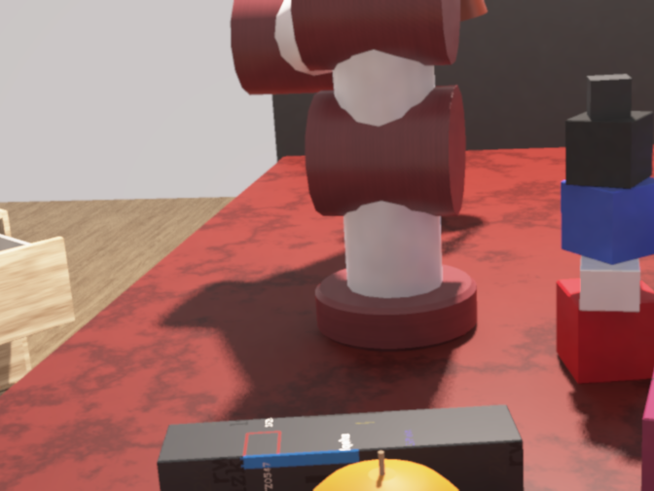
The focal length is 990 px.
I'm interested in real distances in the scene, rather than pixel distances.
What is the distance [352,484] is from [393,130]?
14.28 inches

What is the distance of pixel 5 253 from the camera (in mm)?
1484

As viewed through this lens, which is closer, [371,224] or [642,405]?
[642,405]

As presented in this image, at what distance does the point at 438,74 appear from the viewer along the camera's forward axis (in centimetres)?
150.2

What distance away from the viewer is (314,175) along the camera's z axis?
74.4 cm

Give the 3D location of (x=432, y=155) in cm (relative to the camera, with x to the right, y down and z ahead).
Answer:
(7.6, -6.5, 71.7)

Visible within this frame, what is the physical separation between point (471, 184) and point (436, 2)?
0.635 metres

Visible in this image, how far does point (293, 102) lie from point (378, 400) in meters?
0.948

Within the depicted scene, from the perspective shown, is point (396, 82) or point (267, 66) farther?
point (267, 66)

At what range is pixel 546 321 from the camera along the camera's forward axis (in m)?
0.796

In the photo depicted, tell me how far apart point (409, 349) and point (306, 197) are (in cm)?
56.1

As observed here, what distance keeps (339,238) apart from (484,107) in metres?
0.518

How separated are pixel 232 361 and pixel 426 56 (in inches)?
10.57

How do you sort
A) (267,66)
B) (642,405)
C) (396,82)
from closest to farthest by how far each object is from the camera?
(642,405) → (396,82) → (267,66)

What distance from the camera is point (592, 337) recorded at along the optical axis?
2.184ft

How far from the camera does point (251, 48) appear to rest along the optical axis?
34.07 inches

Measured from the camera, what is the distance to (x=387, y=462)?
0.431 metres

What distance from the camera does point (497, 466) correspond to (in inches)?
20.73

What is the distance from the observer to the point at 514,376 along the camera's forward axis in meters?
0.695

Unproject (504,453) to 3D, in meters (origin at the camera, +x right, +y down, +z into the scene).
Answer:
(0.093, 0.109, 0.525)

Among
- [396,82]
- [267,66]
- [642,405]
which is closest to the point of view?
[642,405]

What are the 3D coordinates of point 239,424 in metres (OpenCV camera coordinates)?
(-0.049, 0.101, 0.561)
